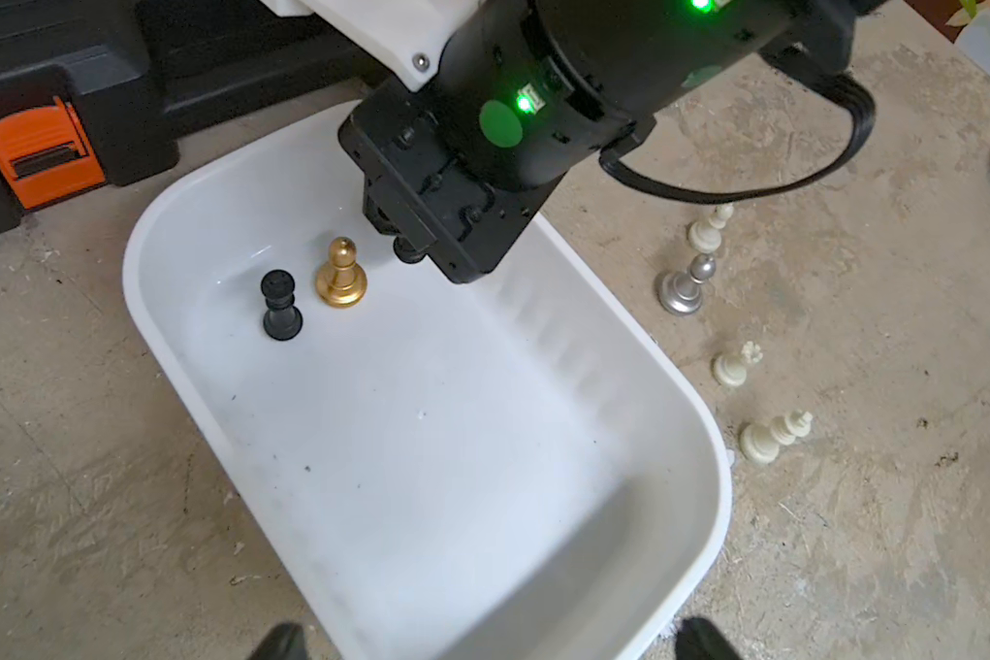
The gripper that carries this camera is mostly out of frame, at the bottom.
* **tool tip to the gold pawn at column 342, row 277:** 24.7 cm
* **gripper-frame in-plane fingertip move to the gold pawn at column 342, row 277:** left by 7.8 cm, then down by 5.3 cm
